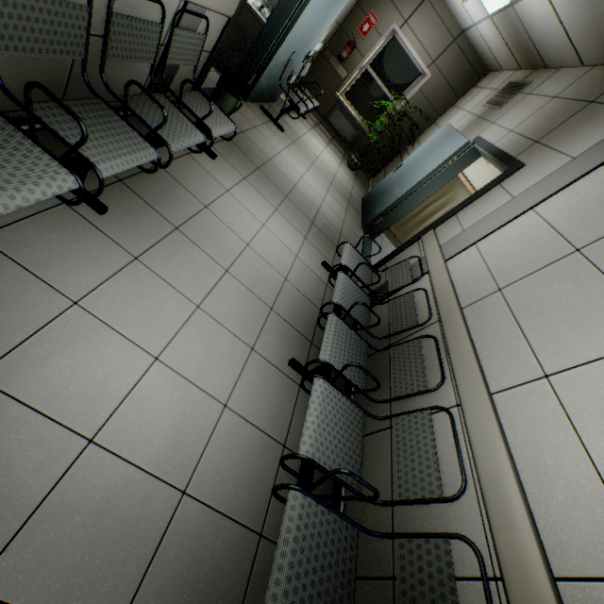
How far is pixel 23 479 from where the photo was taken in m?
1.15

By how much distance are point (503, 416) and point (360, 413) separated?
797 millimetres

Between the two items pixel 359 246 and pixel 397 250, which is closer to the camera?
pixel 397 250

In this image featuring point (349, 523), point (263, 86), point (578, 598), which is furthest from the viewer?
point (263, 86)

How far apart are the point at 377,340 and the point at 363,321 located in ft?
1.21

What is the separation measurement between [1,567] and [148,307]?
121cm

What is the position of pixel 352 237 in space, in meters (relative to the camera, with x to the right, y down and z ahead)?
(0.84, -1.08, 5.05)

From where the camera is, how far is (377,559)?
1.59 meters

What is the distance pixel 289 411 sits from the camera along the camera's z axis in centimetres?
220

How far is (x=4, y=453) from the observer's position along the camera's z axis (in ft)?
3.76

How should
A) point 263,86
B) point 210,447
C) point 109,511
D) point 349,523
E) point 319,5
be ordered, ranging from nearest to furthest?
point 109,511 < point 349,523 < point 210,447 < point 319,5 < point 263,86

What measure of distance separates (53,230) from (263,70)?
4.17 meters

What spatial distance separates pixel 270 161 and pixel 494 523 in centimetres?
442

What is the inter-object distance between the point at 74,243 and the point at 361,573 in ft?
7.97

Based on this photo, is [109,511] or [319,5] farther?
[319,5]

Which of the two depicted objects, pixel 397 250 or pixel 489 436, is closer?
pixel 489 436

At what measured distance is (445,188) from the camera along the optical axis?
18.7 ft

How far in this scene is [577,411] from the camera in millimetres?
1376

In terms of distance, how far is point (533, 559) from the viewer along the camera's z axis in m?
1.13

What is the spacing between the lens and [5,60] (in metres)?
1.50

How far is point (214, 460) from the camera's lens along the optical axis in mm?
1665

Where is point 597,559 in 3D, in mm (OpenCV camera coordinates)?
(1030, 896, 1052)

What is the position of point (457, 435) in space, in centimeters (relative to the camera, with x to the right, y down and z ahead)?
(85, 73, 166)
